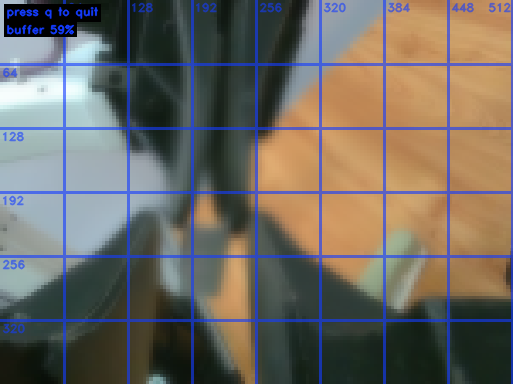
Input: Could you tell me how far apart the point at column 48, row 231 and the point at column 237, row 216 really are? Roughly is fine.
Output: 29 inches
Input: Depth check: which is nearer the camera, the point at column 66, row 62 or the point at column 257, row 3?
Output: The point at column 257, row 3
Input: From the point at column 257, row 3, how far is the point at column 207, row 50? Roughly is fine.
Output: 1 inch
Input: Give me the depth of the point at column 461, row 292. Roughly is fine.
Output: 19 inches
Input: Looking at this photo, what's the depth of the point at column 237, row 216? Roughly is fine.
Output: 6 inches
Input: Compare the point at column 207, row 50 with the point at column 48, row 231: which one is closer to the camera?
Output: The point at column 207, row 50
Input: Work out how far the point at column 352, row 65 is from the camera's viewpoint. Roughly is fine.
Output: 30 inches
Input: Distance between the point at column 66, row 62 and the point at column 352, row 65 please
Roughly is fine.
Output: 21 inches
